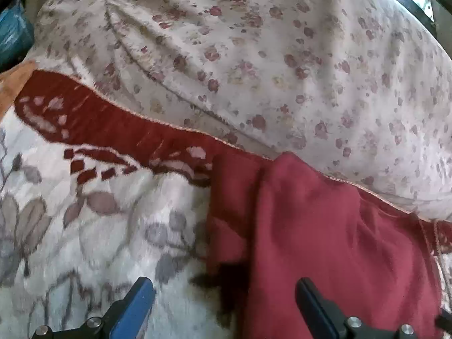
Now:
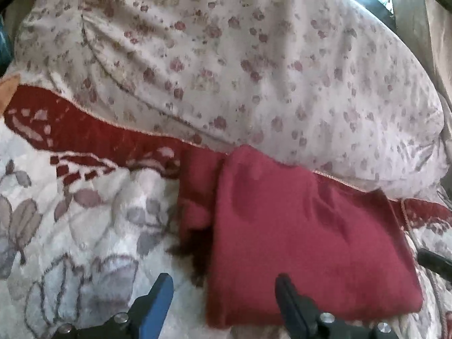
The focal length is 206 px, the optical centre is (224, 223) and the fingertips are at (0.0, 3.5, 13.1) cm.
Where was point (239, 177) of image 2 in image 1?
[279, 187]
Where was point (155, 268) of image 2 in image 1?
[175, 301]
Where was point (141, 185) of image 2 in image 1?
[165, 194]
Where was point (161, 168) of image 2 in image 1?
[189, 172]
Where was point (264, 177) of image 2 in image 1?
[306, 189]
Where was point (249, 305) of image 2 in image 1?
out of view
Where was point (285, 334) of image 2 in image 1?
out of view
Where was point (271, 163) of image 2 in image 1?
[313, 173]
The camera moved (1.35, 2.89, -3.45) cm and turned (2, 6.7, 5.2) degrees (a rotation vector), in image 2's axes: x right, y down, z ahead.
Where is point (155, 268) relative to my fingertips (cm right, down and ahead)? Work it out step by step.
In image 1: (175, 301)
Lens distortion: small
Corrected for the turn = (175, 301) rotated by (-2, -6.7, -5.2) degrees = (156, 318)
Parallax in y = 318 - 268 = 50 px
Pixels from centre = 318 - 223 = 95 px
Depth = (focal length × move down - pixels from centre × move ahead) / parallax = (206 × 2.89 - 95 × (-3.45)) / 50 = (595.34 - (-327.75)) / 50 = 923.09 / 50 = 18.5 cm
Right of the camera ≈ -6.6 cm
Down from the camera ≈ 4.3 cm
From the fingertips = (right, down, depth) - fingertips = (-6.6, 4.3, 18.5) - (0.0, 3.5, 13.1) = (-6.6, 0.8, 5.4) cm
If I closed now, would that point be between the fingertips? no
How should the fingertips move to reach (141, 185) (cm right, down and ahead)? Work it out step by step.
In image 1: (165, 194)
Lens distortion: too large to triangulate
Depth by eye ≈ 22.6 cm
Right of the camera ≈ -9.8 cm
Down from the camera ≈ -4.5 cm
From the fingertips = (right, down, depth) - fingertips = (-9.8, -4.5, 22.6) - (0.0, 3.5, 13.1) = (-9.8, -8.0, 9.5) cm
If I closed now, would that point be between the fingertips? no
